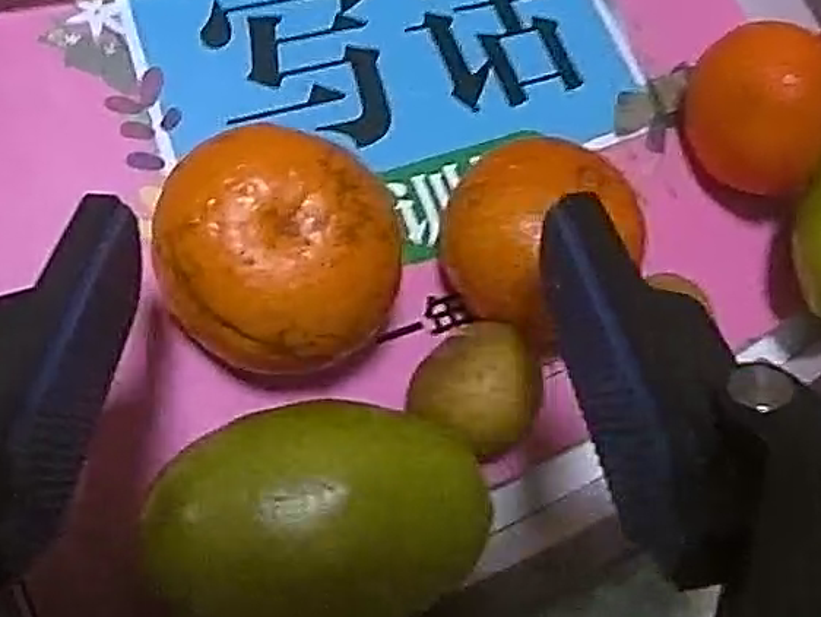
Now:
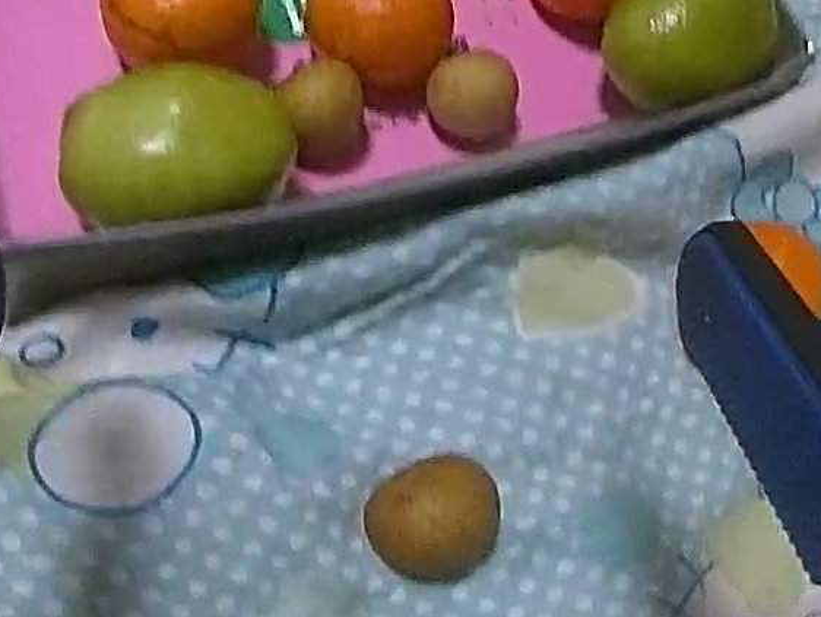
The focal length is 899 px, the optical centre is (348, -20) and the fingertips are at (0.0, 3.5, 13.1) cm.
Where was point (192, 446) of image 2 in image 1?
out of view
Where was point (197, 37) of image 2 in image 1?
[328, 344]
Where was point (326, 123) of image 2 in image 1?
[506, 431]
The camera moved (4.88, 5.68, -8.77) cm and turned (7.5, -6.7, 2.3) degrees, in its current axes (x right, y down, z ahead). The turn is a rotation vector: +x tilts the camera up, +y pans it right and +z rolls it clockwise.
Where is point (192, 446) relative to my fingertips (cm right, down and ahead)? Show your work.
Same point in image 1: out of view, so can't triangulate
Depth ≈ 15.6 cm
Right of the camera ≈ -3.0 cm
Down from the camera ≈ 9.0 cm
From the fingertips = (right, down, depth) - fingertips = (-3.0, 9.0, 15.6) - (0.0, 3.5, 13.1) = (-3.0, 5.5, 2.5) cm
Between the fingers? no
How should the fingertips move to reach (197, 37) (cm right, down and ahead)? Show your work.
Same point in image 1: (328, 344)
Lens distortion: significant, but it mostly cancels in the depth
With the camera's turn undone = (328, 344) rotated by (-7.5, 6.7, -2.3) degrees = (454, 490)
Disparity in y = 490 - 37 = 453 px
Pixels from centre = 490 - (-20) = 510 px
Depth = (focal length · move down - pixels from centre · move ahead) / disparity = (899 · 5.68 - 510 · (-8.77)) / 453 = (5106.32 - (-4472.7)) / 453 = 9579.02 / 453 = 21.1 cm
Right of the camera = (x - centre x) · depth / focal length = (197 - 348) · 21.1 / 899 = -3.5 cm
Down from the camera = (y - centre y) · depth / focal length = (37 - (-20)) · 21.1 / 899 = 1.3 cm
From the fingertips = (right, down, depth) - fingertips = (-3.5, 1.3, 21.1) - (0.0, 3.5, 13.1) = (-3.5, -2.2, 8.0) cm
Between the fingers? no
